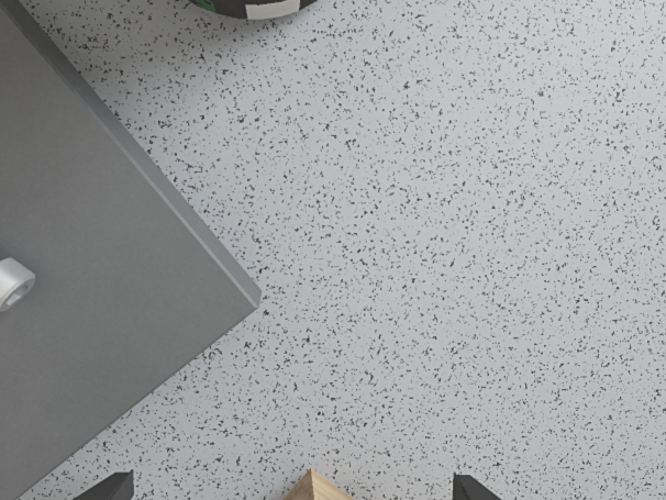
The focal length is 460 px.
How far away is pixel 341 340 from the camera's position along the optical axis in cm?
15.8

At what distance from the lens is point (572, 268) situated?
0.542 ft

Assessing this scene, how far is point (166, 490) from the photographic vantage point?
0.158 meters

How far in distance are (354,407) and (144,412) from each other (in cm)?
7.2

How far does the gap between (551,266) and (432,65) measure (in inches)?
3.21

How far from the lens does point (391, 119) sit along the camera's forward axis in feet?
0.496

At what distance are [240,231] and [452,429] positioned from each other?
0.105 meters

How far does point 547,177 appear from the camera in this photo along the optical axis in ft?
0.525

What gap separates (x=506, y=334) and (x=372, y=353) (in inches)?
1.94

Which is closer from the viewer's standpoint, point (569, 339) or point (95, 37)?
point (95, 37)

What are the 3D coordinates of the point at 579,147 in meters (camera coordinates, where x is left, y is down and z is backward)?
(-0.086, -0.036, -0.160)

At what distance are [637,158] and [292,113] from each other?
0.402ft

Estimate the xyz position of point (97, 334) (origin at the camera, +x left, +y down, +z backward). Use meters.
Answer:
(0.065, 0.023, -0.125)

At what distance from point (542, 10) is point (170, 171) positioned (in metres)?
0.133

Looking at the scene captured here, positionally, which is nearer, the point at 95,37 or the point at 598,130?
the point at 95,37

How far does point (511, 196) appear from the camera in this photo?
159 mm

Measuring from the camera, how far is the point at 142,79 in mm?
141

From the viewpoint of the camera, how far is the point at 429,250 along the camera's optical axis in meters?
0.158

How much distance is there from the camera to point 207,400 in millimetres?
156

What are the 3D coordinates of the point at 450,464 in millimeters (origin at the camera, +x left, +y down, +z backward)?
(-43, 79, -169)
